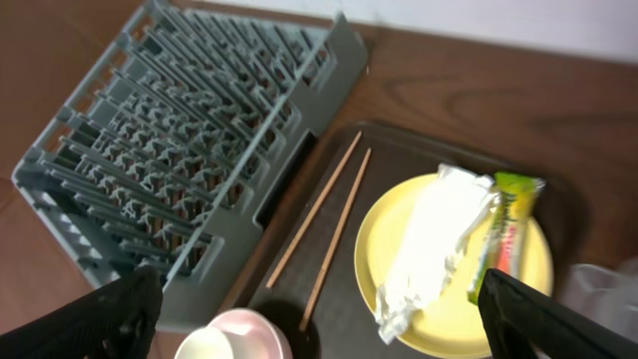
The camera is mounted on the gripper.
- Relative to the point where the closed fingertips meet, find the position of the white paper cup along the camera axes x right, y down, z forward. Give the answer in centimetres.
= [-10.8, 13.3, 23.1]
